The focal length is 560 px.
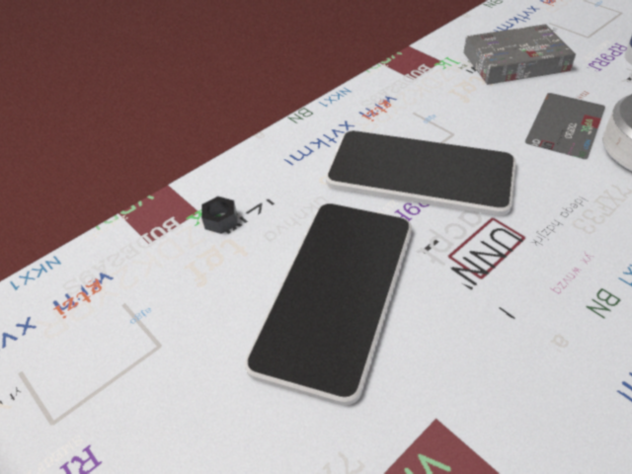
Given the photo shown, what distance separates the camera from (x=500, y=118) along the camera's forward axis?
1.684 ft

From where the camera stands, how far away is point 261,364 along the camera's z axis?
34.8 cm

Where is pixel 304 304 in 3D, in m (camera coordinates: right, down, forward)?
(-0.007, 0.046, 0.376)

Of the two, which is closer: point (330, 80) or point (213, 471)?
point (213, 471)

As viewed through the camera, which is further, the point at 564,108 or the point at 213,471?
the point at 564,108

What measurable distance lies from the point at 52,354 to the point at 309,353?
170 mm

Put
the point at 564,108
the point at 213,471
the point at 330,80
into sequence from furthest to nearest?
the point at 330,80
the point at 564,108
the point at 213,471

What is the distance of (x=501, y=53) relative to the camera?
54.9 cm

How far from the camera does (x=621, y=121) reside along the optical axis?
1.464 ft

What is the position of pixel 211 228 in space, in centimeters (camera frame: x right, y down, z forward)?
(-8.0, -0.6, 43.5)

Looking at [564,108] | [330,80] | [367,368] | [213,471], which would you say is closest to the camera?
[213,471]

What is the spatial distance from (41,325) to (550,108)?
0.465 meters

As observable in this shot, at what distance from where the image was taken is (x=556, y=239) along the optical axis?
1.350 ft

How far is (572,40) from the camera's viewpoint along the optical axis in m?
0.596

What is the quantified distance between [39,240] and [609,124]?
48.43 inches

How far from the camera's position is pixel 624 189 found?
44.2 cm

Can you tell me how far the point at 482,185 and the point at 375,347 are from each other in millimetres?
170

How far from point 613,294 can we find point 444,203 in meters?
0.136

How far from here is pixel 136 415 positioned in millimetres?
340

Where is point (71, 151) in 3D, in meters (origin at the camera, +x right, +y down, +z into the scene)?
(-0.659, -0.230, 1.527)

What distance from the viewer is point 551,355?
34.8 cm

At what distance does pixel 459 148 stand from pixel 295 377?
25.0 cm

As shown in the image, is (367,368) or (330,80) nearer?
(367,368)
